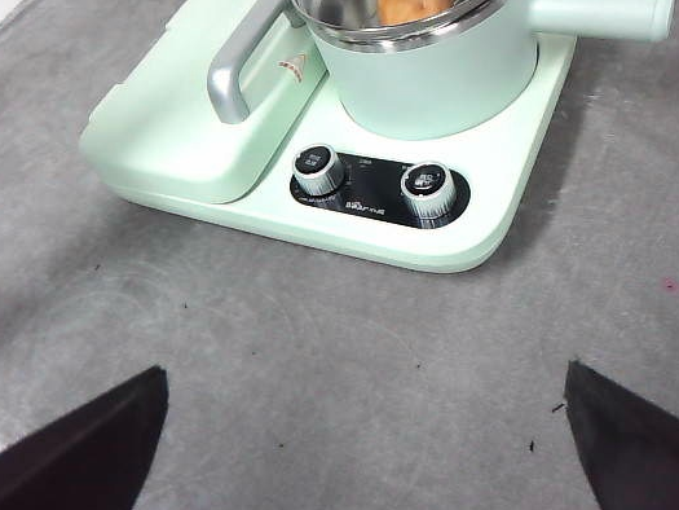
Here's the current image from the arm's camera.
Which has more distance from the camera: the spot at (x=36, y=80) or the spot at (x=258, y=445)?
spot at (x=36, y=80)
Which has more distance from the camera: the spot at (x=477, y=110) or the spot at (x=193, y=263)?
spot at (x=193, y=263)
Which has more distance from the camera: the spot at (x=92, y=161) or the spot at (x=634, y=177)?
spot at (x=92, y=161)
Where along the depth axis is the spot at (x=232, y=346), counting from the camera in cm?
43.3
What is the direct line distance between the spot at (x=634, y=177) and the spot at (x=193, y=263) in cm?
34.6
What's the 3D distance the spot at (x=92, y=161) to the spot at (x=258, y=445) in cm?
26.4
